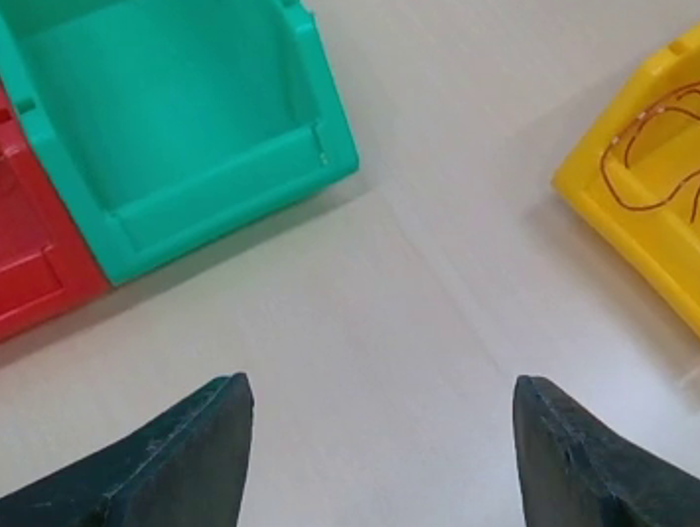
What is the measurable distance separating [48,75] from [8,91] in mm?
106

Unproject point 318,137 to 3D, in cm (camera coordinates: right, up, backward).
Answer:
(-1.3, 5.4, -33.9)

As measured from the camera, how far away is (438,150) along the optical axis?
15.28 inches

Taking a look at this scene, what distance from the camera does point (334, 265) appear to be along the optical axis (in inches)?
14.26

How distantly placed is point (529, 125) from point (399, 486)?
7.63 inches

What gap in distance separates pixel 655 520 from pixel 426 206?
304 mm

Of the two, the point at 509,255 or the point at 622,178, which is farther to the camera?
the point at 509,255

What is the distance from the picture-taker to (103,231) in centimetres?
32.1

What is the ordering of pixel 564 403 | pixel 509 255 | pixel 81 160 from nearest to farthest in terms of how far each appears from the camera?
pixel 564 403 → pixel 509 255 → pixel 81 160

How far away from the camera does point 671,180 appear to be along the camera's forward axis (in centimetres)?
37.0

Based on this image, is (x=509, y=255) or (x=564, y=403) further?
(x=509, y=255)

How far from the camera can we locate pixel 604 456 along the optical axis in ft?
0.312

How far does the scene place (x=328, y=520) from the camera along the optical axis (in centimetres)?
31.1

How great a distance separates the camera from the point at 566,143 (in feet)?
1.268

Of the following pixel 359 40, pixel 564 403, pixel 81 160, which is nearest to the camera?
pixel 564 403

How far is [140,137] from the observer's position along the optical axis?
396mm

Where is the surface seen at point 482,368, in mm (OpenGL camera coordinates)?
(59, -46, -336)

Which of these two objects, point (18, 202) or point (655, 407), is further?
point (18, 202)

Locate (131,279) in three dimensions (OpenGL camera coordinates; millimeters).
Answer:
(-100, -8, -363)

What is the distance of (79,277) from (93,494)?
0.250 metres

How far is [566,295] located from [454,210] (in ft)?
0.222

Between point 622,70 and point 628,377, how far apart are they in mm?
172

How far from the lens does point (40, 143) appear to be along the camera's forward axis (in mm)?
303
